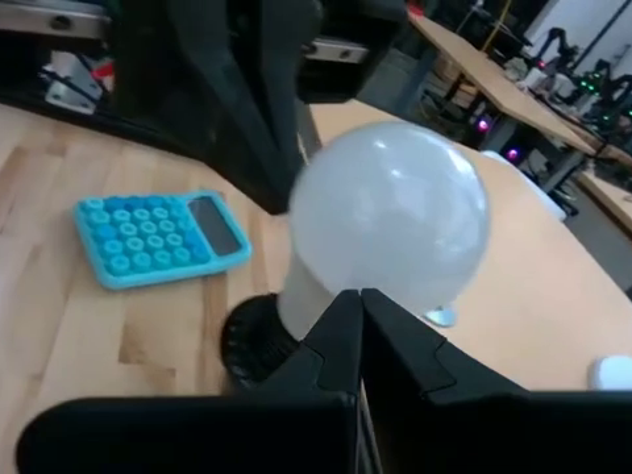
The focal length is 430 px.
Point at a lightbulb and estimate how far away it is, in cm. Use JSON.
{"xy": [387, 202], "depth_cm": 11.1}
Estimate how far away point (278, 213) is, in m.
0.144
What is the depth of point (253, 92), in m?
0.153
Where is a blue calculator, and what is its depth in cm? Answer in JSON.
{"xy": [159, 237], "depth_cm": 42.2}
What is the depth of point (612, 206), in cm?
150.4
